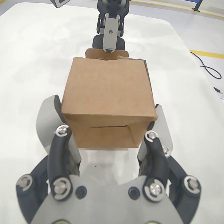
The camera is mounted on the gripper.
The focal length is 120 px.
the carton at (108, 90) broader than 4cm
Yes.
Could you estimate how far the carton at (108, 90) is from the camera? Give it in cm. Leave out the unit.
11.9
